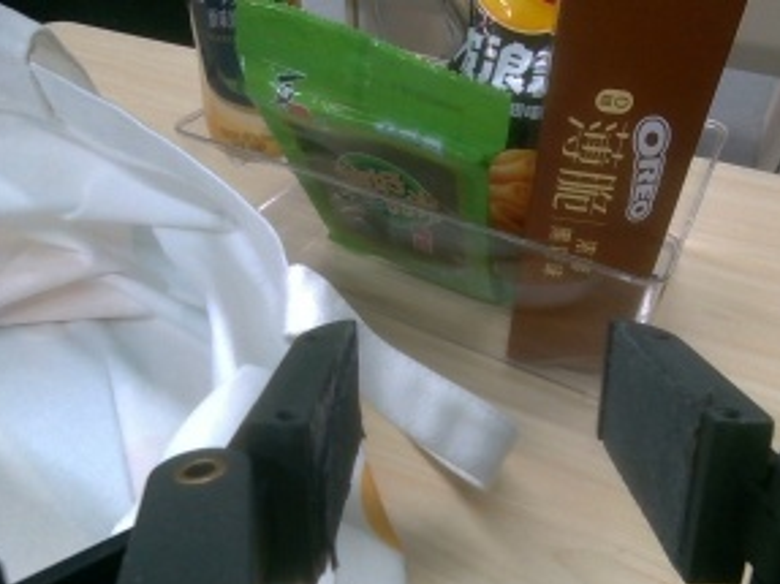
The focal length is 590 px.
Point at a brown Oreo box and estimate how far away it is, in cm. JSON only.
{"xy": [640, 47], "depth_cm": 18.3}
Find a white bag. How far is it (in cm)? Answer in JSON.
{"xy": [82, 302], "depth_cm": 30.0}
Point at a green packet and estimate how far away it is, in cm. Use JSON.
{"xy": [387, 129], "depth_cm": 21.8}
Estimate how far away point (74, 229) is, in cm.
27.8
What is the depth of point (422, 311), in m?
0.326
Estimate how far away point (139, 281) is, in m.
0.297
